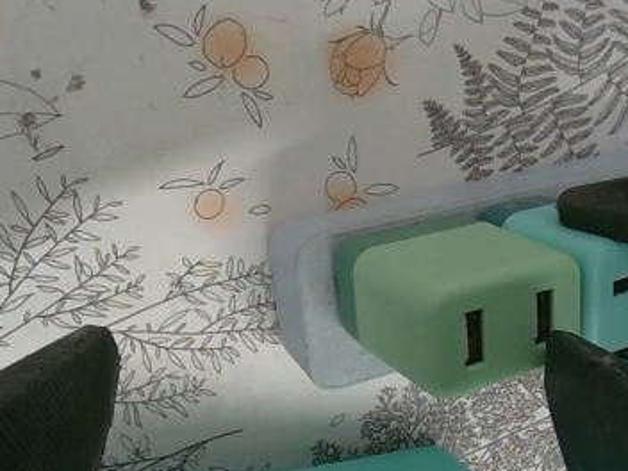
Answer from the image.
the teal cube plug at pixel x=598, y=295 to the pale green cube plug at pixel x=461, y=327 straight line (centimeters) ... 3.7
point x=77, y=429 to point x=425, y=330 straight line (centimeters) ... 6.9
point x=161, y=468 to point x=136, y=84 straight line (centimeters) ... 10.8
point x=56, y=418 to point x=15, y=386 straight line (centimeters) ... 1.3
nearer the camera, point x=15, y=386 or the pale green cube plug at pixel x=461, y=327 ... point x=15, y=386
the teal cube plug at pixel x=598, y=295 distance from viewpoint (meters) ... 0.155
